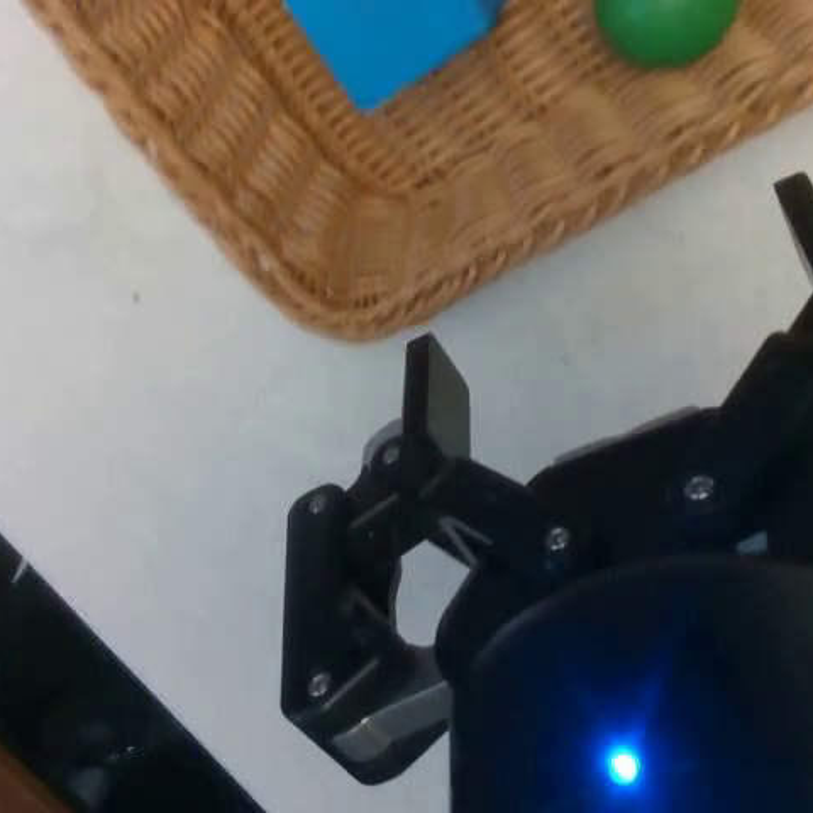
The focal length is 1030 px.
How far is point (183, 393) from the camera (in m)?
0.481
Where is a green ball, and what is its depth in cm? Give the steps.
Position in the image: (668, 26)
Endpoints: (605, 33), (724, 33)
Apparent span = 724 − 605 = 119 px
Physical span ≈ 3.7 cm
Distance from the camera = focal length × physical span ÷ apparent span = 1030 × 3.7 ÷ 119 = 32.0 cm
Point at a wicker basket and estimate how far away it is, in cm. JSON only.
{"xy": [366, 222], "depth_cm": 39.0}
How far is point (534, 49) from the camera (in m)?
0.357
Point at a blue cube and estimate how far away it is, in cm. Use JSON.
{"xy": [385, 38], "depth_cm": 30.8}
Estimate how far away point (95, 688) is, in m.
1.666
